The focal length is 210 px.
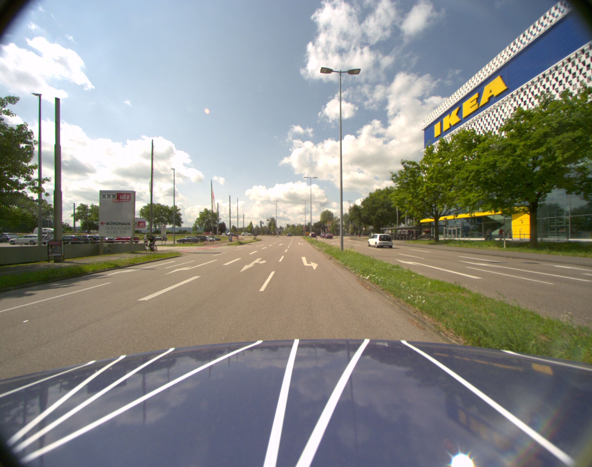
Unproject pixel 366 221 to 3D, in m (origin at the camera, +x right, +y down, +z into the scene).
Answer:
(17.05, -3.54, 50.76)

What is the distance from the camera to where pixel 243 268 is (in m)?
10.6

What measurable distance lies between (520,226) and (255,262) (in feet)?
144

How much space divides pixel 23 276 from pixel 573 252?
31.7 meters

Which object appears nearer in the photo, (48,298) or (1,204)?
(48,298)

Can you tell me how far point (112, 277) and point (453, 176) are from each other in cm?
3326

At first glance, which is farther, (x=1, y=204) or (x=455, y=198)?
(x=455, y=198)

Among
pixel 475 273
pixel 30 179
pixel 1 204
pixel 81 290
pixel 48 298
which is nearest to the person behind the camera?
pixel 48 298

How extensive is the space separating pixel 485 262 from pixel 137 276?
1837cm

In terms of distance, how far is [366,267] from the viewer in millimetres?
7845

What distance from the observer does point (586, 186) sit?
1622 cm

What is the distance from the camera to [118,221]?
18.7 metres

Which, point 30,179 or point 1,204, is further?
point 30,179

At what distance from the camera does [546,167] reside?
46.9 ft

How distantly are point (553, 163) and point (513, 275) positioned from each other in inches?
509

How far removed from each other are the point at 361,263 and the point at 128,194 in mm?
20978

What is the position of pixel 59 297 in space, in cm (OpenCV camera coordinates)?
(-726, 189, 636)

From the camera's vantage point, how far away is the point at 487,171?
53.7 ft

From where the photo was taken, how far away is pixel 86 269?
10296 mm

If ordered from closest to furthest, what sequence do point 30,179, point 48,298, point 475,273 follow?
1. point 48,298
2. point 475,273
3. point 30,179

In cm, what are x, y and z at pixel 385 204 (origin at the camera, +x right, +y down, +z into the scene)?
(2039, -720, 4782)

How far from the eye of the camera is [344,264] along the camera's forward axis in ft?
29.5

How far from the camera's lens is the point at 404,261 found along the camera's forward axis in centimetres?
1142
